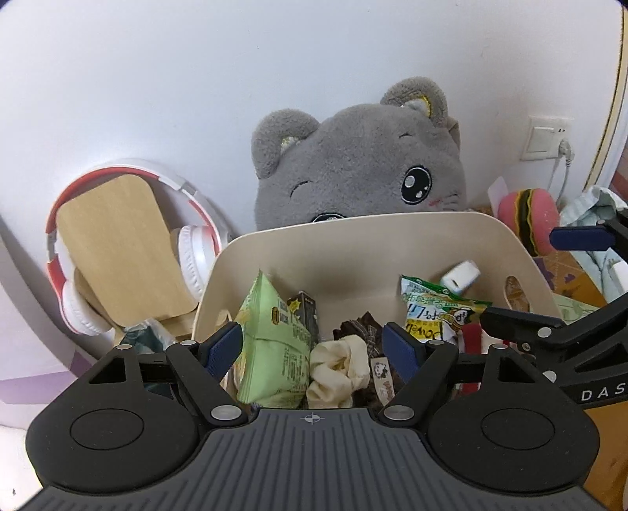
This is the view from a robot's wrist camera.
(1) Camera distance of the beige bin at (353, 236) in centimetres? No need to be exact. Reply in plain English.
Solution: Around 28 centimeters.
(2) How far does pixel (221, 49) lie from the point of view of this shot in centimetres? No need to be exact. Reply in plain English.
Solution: The camera is 21 centimeters from pixel (221, 49).
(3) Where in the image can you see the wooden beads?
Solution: I can't find the wooden beads in this picture.
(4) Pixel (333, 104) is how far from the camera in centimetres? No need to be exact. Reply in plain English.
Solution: It's about 26 centimeters away.
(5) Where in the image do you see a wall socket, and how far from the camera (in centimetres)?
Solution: (548, 137), 35 centimeters
